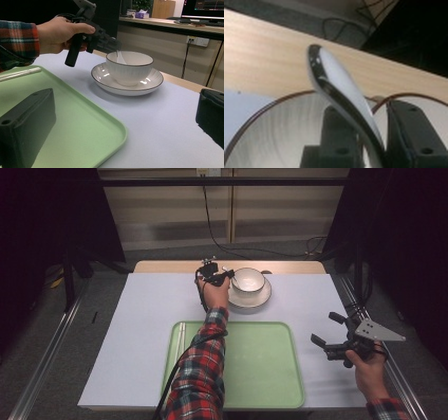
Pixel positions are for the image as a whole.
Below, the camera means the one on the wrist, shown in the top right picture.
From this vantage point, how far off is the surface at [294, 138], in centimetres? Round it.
It's 18 cm away.
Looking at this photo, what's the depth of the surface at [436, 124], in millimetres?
Maybe 168 mm.
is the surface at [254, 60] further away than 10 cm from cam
yes
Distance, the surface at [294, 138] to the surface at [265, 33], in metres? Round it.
0.14 m
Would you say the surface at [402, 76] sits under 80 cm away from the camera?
yes
